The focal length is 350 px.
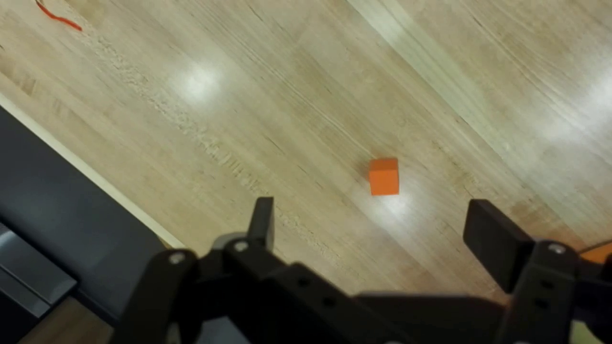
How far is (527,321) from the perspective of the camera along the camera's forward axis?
0.075 meters

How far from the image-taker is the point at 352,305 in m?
0.082

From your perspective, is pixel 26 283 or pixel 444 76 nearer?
pixel 444 76

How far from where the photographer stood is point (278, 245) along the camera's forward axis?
0.416 m

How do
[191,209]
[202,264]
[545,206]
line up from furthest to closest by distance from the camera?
[191,209], [545,206], [202,264]

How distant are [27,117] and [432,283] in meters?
0.511

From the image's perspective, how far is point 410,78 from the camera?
0.998 ft

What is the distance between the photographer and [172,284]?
0.309 feet

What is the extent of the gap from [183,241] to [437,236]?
1.004ft

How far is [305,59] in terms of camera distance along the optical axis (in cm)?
31.8

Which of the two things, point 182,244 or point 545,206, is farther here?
point 182,244

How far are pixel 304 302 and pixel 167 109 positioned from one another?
0.341m

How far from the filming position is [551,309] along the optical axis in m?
0.082

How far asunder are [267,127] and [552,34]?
25.1 centimetres

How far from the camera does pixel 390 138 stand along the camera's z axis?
0.331 m

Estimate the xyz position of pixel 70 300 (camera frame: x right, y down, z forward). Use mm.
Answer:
(-1460, 790, 2164)

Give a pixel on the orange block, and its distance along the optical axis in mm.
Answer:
(384,177), 319 mm

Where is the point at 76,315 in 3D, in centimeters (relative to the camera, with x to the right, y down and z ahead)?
(-140.7, 86.9, 214.2)
